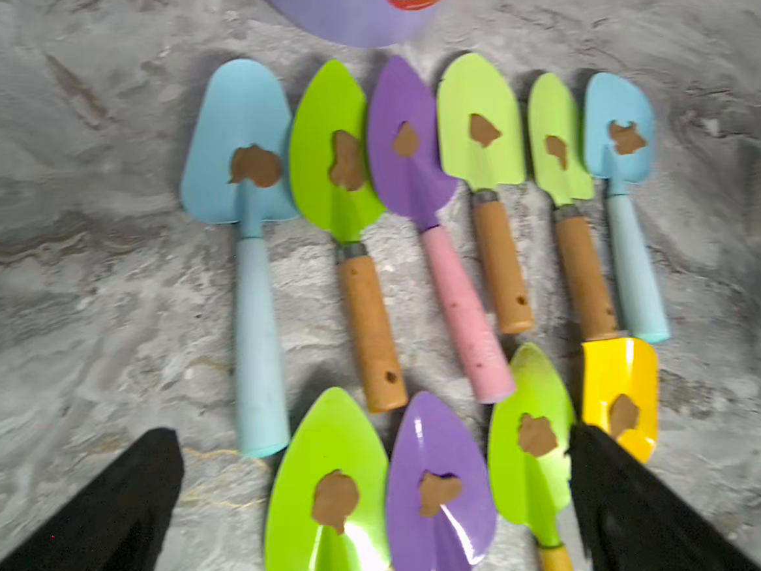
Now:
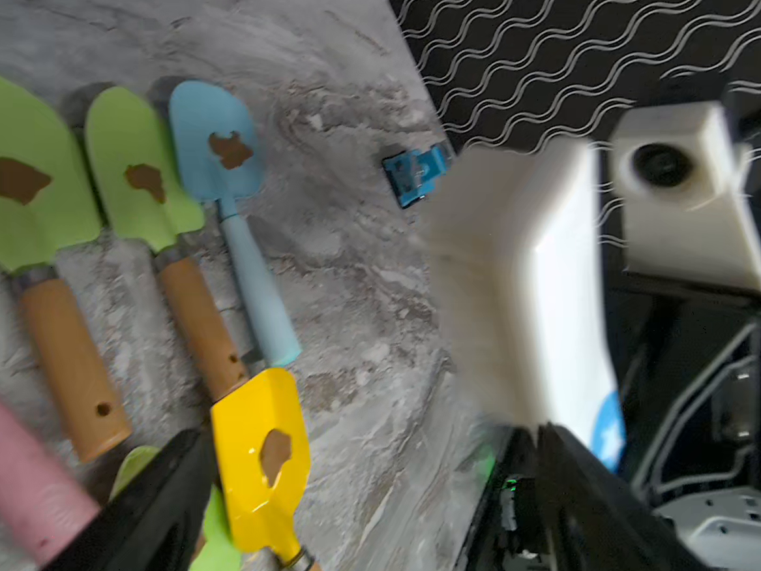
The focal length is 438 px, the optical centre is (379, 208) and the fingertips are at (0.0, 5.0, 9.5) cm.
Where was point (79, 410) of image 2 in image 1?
[505, 296]
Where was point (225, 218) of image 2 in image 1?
[612, 196]
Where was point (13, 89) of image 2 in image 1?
[490, 69]
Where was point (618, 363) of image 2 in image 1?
out of view
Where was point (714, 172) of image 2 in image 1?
out of view
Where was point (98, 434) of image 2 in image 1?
[516, 315]
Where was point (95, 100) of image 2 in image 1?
[535, 82]
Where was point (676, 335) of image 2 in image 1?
out of view
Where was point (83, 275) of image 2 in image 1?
[509, 207]
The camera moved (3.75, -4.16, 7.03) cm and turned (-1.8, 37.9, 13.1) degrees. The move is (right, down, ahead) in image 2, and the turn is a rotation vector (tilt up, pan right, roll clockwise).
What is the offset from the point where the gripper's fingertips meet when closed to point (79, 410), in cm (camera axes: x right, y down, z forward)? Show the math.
Match in image 1: (505, 296)
Lens distortion: small
Without the rotation = (505, 296) rotated by (1.8, -37.9, -13.1) degrees = (222, 286)
Parallax in x = 222 - 79 = 143 px
Pixels from centre = 222 - 379 = -157 px
Depth = (focal length · move right - pixels from centre · move ahead) / parallax = (438 · 3.75 - (-157) · 7.03) / 143 = (1642.5 - (-1103.71)) / 143 = 2746.21 / 143 = 19.2 cm
Right of the camera ≈ -13.1 cm
Down from the camera ≈ 8.3 cm
Offset = (right, down, depth) - fingertips = (-13.1, 8.3, 19.2) - (0.0, 5.0, 9.5) = (-13.1, 3.3, 9.7) cm
Would the fingertips close on that exact spot? no
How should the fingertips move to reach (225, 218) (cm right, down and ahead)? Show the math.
Match in image 1: (612, 196)
Lens distortion: small
Without the rotation = (612, 196) rotated by (1.8, -37.9, -13.1) degrees = (296, 168)
Parallax in x = 296 - 225 = 71 px
Pixels from centre = 296 - 379 = -83 px
Depth = (focal length · move right - pixels from centre · move ahead) / parallax = (438 · 3.75 - (-83) · 7.03) / 71 = (1642.5 - (-583.49)) / 71 = 2225.99 / 71 = 31.4 cm
Right of the camera = (x - centre x) · depth / focal length = (225 - 379) · 31.4 / 438 = -11.0 cm
Down from the camera = (y - centre y) · depth / focal length = (218 - 208) · 31.4 / 438 = 0.7 cm
Offset = (right, down, depth) - fingertips = (-11.0, 0.7, 31.4) - (0.0, 5.0, 9.5) = (-11.0, -4.3, 21.9) cm
Would the fingertips close on that exact spot? no
